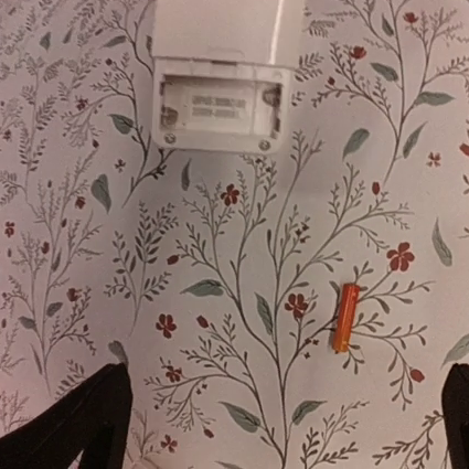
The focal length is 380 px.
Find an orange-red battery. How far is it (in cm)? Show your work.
Location: (347, 313)
Edge pixels: (340, 351), (352, 283)
Size in pixels = √((352 − 340)² + (351 − 283)²) = 69 px
Actual size ≈ 4.3 cm
Depth = focal length × actual size ÷ size in pixels = 380 × 4.3 ÷ 69 = 23.7 cm
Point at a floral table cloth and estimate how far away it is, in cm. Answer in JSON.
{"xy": [94, 247], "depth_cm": 27.5}
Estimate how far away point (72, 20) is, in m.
0.346
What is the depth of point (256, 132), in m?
0.142
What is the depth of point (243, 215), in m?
0.257
